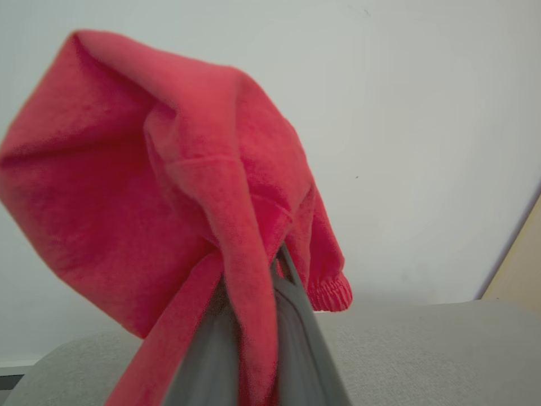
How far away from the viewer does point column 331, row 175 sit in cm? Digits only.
55.7
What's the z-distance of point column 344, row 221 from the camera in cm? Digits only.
60.2
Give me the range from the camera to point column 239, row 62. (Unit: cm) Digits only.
43.7
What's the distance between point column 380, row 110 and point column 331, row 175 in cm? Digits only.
15.2
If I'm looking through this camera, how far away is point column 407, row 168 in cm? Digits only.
60.9
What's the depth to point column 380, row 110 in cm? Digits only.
54.6
